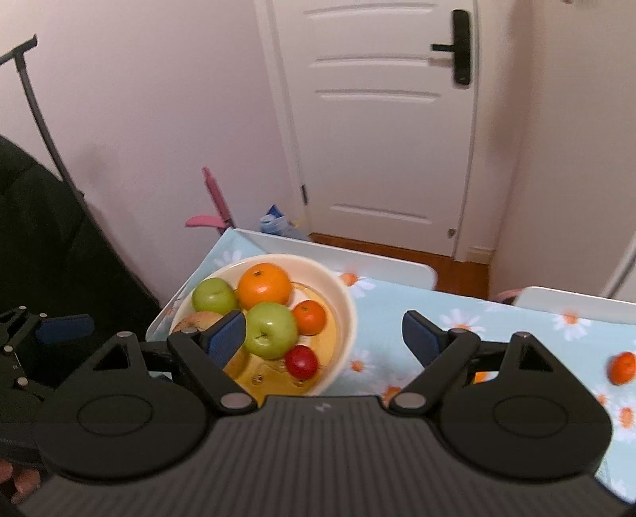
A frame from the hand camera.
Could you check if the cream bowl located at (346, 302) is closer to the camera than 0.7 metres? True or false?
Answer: True
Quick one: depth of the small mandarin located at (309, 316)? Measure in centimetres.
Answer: 29.1 centimetres
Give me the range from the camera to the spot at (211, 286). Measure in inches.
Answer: 12.1 inches
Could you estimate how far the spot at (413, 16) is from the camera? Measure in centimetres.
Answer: 75.8 centimetres
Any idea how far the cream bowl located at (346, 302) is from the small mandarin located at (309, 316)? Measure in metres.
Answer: 0.040 metres
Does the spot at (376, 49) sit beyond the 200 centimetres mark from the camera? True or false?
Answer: False
